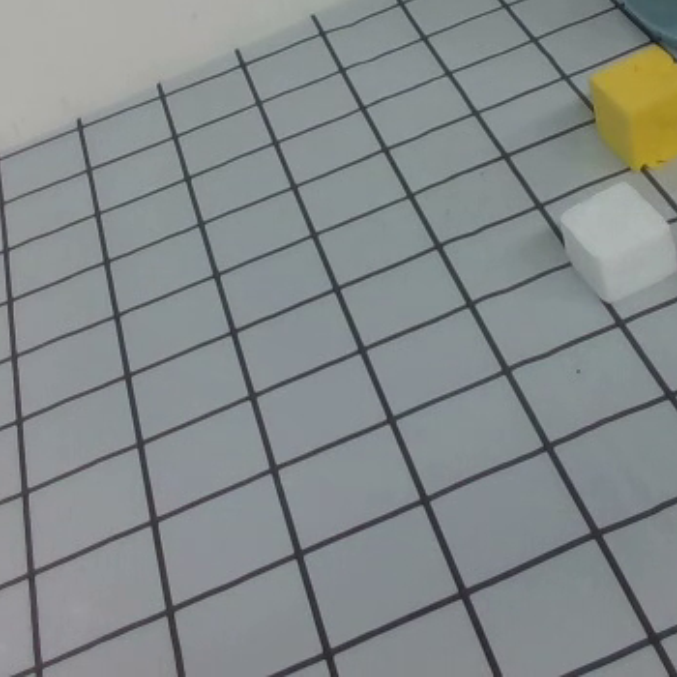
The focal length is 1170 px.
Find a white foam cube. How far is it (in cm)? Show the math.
Pixel: (618, 240)
Endpoints: (596, 196), (641, 288)
Apparent size = √((641 − 596)² + (288 − 196)²) = 102 px
Physical size ≈ 4.0 cm
Depth = focal length × physical size / apparent size = 1170 × 4.0 / 102 = 45.9 cm
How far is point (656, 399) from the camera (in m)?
0.423
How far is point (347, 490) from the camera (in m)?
0.428
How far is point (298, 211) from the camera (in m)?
0.553
